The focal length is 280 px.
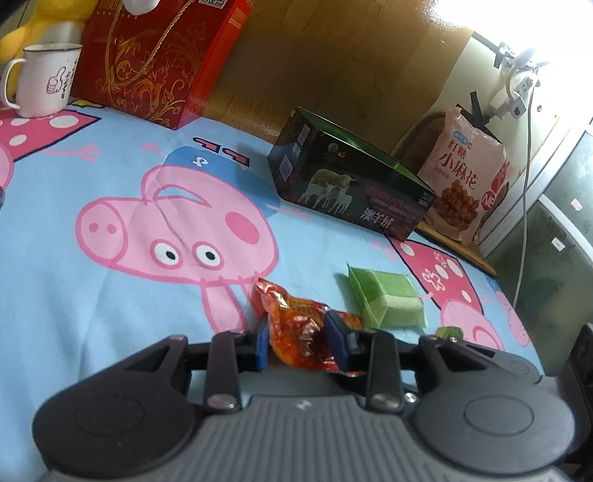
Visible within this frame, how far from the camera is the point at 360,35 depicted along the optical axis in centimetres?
32.5

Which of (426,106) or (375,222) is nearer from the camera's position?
(375,222)

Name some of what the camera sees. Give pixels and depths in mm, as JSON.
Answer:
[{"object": "pink snack bag", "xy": [467, 178], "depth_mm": 445}, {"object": "orange-red snack packet", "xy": [296, 329], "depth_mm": 139}, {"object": "pale green wrapped snack", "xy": [385, 300], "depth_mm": 205}]

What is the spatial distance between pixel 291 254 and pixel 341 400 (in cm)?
16.8

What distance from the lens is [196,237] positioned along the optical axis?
183mm

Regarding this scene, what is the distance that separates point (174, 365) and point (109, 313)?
0.07 meters

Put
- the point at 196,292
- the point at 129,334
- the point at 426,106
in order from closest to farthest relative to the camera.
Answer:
the point at 129,334 < the point at 196,292 < the point at 426,106

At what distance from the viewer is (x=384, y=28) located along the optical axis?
0.32 meters

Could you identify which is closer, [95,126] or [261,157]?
[95,126]

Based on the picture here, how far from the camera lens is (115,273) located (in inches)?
5.10

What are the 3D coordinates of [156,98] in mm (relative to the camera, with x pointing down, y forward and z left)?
(-192, 264, 180)

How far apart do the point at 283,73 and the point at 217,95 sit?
0.368 ft

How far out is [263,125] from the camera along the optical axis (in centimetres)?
42.0

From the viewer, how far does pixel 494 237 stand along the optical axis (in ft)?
2.05

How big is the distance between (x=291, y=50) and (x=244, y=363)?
433 millimetres

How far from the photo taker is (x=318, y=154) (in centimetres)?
25.7

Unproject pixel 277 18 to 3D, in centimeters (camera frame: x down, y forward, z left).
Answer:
(-35.6, 30.1, 4.0)

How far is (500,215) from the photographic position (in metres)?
0.61
